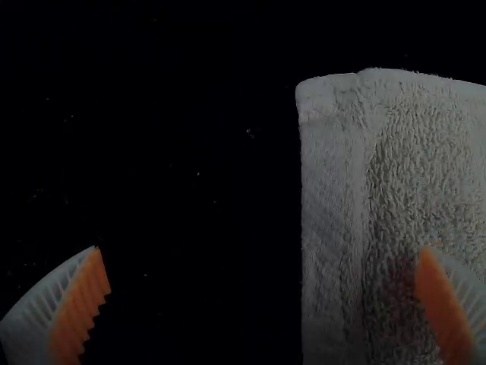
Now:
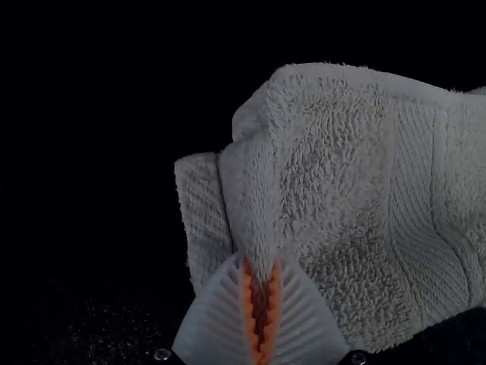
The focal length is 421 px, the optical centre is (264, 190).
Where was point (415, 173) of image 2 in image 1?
out of view
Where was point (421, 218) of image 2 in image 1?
out of view
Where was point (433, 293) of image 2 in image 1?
out of view
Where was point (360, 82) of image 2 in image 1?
moved
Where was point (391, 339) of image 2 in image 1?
out of view
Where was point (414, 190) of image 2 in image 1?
out of view
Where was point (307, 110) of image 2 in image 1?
moved
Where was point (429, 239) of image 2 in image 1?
out of view
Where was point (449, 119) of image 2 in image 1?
out of view
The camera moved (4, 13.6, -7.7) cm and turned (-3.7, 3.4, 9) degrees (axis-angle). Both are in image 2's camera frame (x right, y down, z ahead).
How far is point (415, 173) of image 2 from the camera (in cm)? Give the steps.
In image 1: out of view, so can't triangulate
Depth ≈ 15.5 cm
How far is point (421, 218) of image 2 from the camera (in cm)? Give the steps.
In image 1: out of view, so can't triangulate
Depth ≈ 15.5 cm
